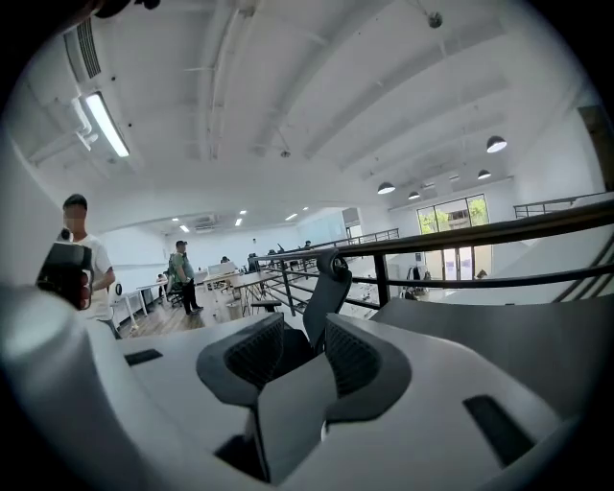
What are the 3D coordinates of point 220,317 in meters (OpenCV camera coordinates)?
(-1.723, 1.451, 2.466)

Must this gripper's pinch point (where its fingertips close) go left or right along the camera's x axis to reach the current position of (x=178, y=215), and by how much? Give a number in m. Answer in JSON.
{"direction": "left", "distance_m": 2.724}

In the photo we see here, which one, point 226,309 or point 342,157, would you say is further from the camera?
point 342,157

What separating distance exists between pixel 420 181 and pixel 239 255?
29.558 feet

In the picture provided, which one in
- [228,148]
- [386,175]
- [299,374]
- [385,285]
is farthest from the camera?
[386,175]

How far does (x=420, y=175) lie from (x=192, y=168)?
8.163 meters

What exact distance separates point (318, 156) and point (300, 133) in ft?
4.210

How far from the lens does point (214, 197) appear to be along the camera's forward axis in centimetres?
291.7

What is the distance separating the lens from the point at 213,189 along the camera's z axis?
290.5cm

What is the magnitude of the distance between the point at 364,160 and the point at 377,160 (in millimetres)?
506

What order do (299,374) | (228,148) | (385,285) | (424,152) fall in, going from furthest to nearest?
(424,152) → (228,148) → (385,285) → (299,374)

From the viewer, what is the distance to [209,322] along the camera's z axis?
2.269m

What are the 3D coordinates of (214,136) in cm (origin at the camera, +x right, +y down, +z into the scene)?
(-178.1, -210.2, 213.2)

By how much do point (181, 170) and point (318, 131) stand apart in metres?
3.454

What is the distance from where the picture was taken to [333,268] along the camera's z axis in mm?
774

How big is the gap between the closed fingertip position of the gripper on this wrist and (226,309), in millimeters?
3565

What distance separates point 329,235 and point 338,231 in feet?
1.266

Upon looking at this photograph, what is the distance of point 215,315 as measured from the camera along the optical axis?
2574 millimetres

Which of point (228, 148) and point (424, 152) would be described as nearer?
point (228, 148)

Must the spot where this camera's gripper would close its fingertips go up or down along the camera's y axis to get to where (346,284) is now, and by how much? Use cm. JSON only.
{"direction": "down", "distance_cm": 13.4}

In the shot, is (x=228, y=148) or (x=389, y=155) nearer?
(x=228, y=148)

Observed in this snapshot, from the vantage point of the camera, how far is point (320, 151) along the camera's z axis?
402.0cm

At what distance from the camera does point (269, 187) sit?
143.61 inches

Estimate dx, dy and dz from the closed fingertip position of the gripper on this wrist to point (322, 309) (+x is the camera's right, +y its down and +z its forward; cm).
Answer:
(10.1, 32.1, 69.5)

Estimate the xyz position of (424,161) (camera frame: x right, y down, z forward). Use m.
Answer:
(4.502, -3.202, 4.179)

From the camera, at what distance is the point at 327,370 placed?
305 mm

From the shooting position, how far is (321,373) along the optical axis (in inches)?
11.73
